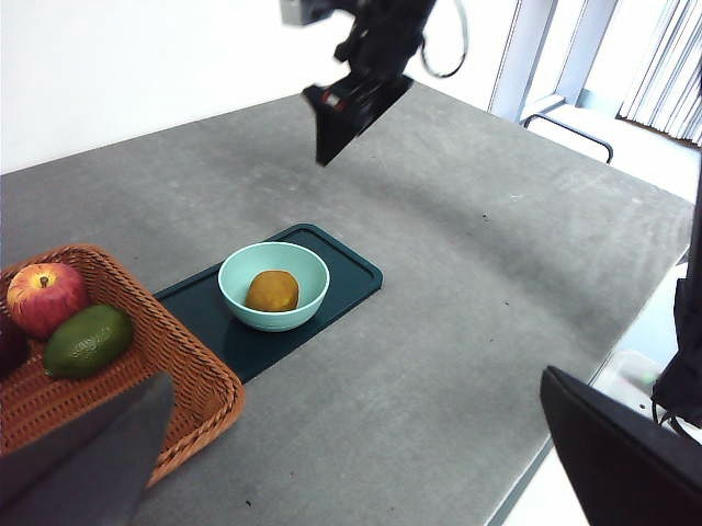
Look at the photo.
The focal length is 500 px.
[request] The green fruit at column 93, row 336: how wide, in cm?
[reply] 5.4
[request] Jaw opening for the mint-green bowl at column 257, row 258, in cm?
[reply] 12.0
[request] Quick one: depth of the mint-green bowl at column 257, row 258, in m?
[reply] 0.599
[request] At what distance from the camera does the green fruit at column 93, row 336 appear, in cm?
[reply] 46.0
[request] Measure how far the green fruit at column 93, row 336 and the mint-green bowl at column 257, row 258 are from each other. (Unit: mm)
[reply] 199
